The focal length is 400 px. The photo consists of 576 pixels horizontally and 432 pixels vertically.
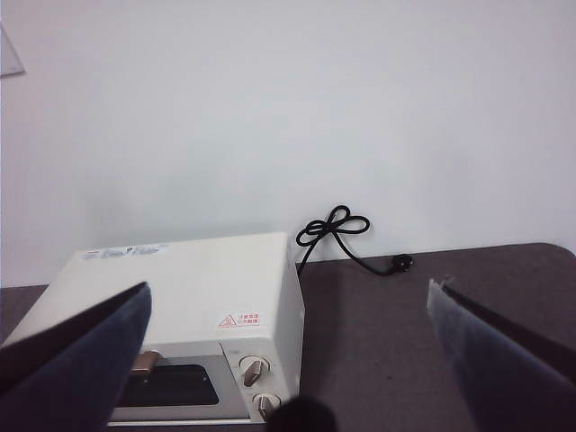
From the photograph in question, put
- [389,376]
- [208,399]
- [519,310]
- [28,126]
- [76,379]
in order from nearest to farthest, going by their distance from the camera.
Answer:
[76,379]
[208,399]
[389,376]
[519,310]
[28,126]

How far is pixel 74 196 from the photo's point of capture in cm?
82.9

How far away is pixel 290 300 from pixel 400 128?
357 mm

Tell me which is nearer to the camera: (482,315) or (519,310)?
(482,315)

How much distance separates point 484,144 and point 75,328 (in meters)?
0.749

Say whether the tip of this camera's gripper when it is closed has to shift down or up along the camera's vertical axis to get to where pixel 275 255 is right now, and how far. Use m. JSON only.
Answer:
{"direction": "down", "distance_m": 0.033}

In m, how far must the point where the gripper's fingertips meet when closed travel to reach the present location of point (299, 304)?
0.558

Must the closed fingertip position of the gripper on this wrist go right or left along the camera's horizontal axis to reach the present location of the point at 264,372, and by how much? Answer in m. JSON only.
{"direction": "left", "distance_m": 0.038}

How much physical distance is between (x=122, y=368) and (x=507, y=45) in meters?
0.710

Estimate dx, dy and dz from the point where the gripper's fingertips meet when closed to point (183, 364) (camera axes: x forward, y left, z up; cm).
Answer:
(37.0, 13.8, -16.0)

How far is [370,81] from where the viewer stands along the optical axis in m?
0.673

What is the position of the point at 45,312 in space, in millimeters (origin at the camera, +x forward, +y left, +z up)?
(568, 348, -137)

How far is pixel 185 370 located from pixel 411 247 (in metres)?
0.524

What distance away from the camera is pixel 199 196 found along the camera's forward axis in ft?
2.663

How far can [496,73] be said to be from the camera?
65.3 centimetres

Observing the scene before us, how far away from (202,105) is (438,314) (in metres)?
0.661

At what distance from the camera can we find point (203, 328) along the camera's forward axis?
489mm

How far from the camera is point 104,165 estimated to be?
78.7cm

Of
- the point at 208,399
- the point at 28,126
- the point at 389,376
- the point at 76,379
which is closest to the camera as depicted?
the point at 76,379

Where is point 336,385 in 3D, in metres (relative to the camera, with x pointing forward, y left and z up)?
(0.625, -0.063, -0.263)

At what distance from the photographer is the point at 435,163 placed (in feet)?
2.442

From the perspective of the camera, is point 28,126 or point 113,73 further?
point 28,126

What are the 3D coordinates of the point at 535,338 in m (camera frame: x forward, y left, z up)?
(0.096, -0.057, -0.029)

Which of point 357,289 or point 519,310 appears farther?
point 357,289

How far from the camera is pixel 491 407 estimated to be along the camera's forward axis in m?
0.100

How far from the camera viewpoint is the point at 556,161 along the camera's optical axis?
2.382 ft

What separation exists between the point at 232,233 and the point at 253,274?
30.9 cm
